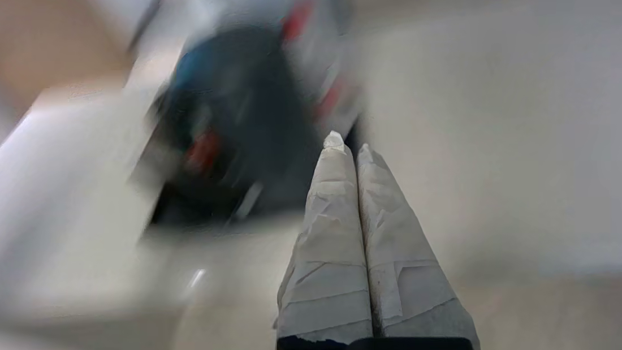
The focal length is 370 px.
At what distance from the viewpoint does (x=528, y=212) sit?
39.9 centimetres

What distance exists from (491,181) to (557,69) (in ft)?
0.702

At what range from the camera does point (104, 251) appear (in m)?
0.579

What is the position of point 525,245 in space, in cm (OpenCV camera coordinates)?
(23.2, 7.7, 38.2)

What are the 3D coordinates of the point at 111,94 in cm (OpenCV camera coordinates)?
(-45.7, -18.5, 85.2)

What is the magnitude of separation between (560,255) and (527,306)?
6.5cm

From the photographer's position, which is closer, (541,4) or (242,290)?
(242,290)

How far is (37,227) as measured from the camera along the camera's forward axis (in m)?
0.657

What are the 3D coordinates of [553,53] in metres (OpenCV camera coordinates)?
(0.357, -0.178, 0.521)

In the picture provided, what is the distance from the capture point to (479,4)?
0.641 m

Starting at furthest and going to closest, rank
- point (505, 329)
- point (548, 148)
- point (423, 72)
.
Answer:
point (423, 72)
point (548, 148)
point (505, 329)

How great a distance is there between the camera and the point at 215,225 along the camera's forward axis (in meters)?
0.540

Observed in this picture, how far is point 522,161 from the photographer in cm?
43.8

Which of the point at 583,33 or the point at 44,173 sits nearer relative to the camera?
the point at 583,33

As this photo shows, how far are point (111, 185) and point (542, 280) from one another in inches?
26.68

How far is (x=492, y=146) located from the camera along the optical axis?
0.463 metres

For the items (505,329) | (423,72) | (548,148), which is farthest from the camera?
(423,72)

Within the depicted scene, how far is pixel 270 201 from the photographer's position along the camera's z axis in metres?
0.510

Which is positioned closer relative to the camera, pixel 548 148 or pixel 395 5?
pixel 548 148

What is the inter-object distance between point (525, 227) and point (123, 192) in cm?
62.0

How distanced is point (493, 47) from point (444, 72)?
8.7 centimetres

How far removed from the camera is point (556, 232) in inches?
14.91

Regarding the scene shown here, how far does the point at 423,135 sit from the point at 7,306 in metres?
0.684
